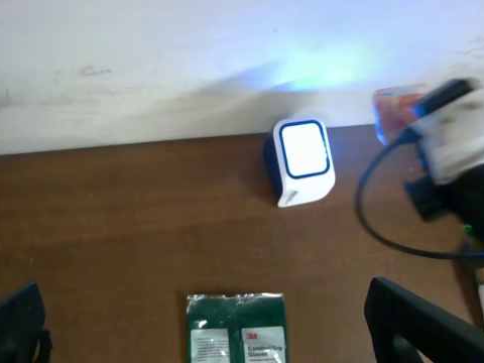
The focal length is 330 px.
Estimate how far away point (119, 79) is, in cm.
40.5
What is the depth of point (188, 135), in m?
0.56
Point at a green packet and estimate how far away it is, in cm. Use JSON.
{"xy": [236, 323], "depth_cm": 45.5}
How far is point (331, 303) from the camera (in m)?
0.49
